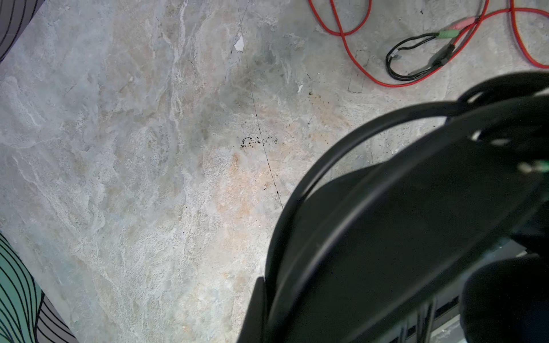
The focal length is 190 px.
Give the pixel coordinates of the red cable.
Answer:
[344, 41]

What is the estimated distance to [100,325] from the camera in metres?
0.351

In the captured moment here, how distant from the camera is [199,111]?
12.03 inches

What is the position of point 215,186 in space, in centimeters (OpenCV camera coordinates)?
(-8.7, 1.5, 30.8)

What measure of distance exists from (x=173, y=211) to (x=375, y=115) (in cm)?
34.0

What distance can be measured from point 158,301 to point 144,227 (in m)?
0.122

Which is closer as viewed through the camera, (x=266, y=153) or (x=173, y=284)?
(x=266, y=153)

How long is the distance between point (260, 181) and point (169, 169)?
0.153 meters

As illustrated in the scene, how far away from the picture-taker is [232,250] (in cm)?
30.9

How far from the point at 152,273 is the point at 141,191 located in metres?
0.132

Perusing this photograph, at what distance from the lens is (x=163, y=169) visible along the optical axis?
1.047 ft

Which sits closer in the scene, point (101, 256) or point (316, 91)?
point (316, 91)

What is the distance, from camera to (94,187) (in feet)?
1.115

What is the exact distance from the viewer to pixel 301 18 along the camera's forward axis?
0.911 feet

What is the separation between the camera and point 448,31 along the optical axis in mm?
247

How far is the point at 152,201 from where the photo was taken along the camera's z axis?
0.325m

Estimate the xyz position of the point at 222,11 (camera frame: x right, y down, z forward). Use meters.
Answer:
(-0.073, -0.235, 0.293)
